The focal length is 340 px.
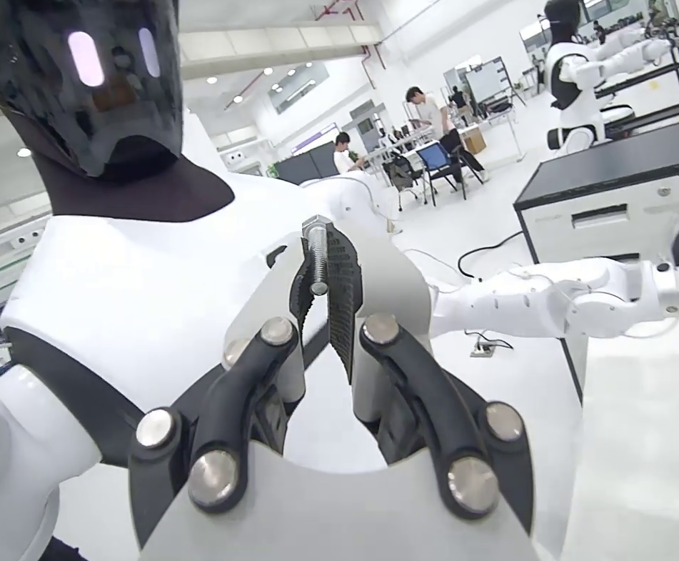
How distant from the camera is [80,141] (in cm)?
26.1

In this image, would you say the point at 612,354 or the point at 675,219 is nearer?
the point at 612,354

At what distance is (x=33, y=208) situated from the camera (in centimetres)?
438.9

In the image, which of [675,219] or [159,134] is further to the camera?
[675,219]

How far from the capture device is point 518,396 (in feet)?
4.749

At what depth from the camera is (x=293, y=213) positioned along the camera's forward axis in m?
0.328

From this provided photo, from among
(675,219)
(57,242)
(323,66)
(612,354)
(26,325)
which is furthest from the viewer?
(323,66)

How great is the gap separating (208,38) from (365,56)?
304.3 centimetres

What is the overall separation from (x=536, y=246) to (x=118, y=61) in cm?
95.8

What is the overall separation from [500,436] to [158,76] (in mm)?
345

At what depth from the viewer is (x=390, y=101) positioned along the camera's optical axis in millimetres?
6190

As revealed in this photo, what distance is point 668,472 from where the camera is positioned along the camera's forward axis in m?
0.406

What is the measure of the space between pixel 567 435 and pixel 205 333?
4.619 ft

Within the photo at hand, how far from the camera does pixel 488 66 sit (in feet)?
16.381

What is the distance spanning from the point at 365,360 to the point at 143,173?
313 mm

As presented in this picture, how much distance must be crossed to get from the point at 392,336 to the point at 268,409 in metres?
0.034

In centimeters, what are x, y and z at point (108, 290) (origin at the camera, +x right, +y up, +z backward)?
(-16.0, -0.7, -23.7)

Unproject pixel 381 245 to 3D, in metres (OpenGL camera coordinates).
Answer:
(0.012, 0.011, -0.112)

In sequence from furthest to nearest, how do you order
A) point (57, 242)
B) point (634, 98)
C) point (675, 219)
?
point (634, 98) > point (675, 219) > point (57, 242)

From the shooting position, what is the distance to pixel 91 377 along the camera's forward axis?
219 millimetres

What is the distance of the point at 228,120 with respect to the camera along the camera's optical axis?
5.728 meters

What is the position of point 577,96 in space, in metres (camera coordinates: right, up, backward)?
(1.204, 0.928, -1.593)

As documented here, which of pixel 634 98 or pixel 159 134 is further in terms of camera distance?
pixel 634 98
